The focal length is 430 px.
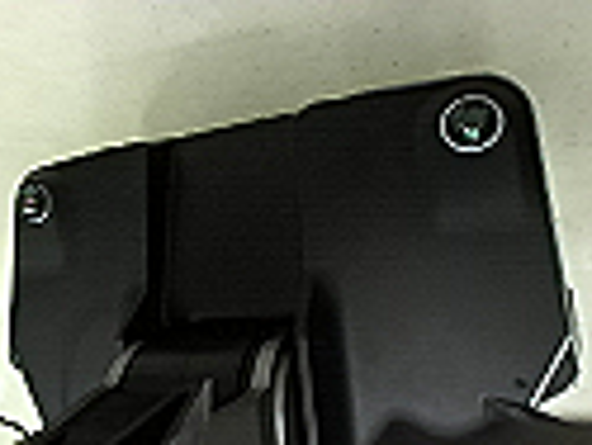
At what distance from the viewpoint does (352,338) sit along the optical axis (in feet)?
1.301

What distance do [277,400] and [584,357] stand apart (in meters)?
0.492

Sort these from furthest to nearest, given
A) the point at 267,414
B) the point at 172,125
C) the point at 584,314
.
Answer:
the point at 172,125 > the point at 584,314 > the point at 267,414

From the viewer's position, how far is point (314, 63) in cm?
75.3

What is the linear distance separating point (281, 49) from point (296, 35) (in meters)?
0.035

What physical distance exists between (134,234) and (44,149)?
0.571 metres

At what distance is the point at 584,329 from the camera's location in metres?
0.614

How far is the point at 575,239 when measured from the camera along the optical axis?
62.7 cm

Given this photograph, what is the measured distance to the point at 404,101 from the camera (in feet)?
1.350

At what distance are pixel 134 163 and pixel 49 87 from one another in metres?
0.571

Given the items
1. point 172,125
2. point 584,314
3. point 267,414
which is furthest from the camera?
point 172,125

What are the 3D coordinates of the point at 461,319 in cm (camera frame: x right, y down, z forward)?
(14.7, 8.6, 38.6)

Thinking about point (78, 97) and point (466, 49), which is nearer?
point (466, 49)

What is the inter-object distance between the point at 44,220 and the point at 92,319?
0.156 metres

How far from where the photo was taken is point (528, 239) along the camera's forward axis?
380 millimetres

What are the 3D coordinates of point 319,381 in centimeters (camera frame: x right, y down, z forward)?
(2.1, 14.6, 39.3)

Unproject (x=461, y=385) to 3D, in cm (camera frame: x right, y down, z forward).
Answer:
(14.4, 14.3, 38.0)

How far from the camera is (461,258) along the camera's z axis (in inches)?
15.38

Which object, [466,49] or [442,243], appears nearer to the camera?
[442,243]

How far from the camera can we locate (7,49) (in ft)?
3.158

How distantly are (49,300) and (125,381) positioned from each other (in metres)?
0.238

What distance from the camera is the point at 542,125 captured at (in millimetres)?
650

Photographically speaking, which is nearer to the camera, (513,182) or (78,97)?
(513,182)
